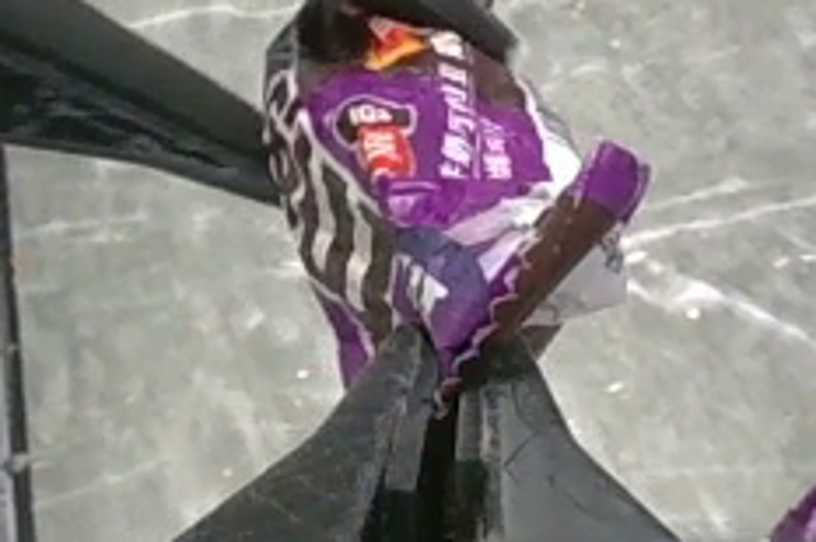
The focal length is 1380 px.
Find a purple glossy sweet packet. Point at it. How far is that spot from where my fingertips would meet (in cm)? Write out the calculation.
Where the fingertips would meet: at (487, 341), depth ≈ 14.9 cm
Purple glossy sweet packet: at (446, 211), depth ≈ 15.0 cm
Forward = object depth - fingertip depth = 15.0 - 14.9 = 0.1 cm
Right of the fingertips ≈ -0.5 cm
Down from the fingertips ≈ -1.4 cm
Straight-line distance = √(forward² + right² + down²) = √(0.1² + (-0.5)² + (-1.4)²) = 1.5 cm
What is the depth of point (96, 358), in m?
0.549
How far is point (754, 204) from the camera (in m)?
0.482
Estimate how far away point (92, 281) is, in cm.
57.0
